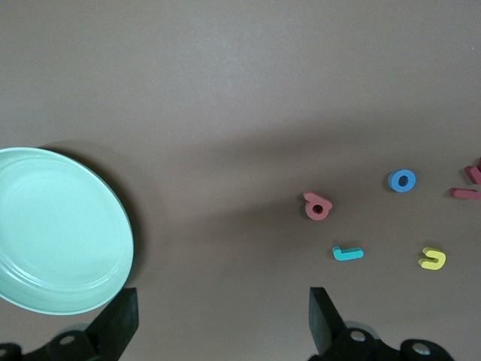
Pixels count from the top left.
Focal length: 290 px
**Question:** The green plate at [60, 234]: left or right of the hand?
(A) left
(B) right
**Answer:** A

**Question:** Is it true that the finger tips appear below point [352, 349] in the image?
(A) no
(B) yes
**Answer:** A

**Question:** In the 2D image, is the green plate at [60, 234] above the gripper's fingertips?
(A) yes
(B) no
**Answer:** A

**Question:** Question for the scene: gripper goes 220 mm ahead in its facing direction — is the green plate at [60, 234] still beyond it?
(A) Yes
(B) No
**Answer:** B

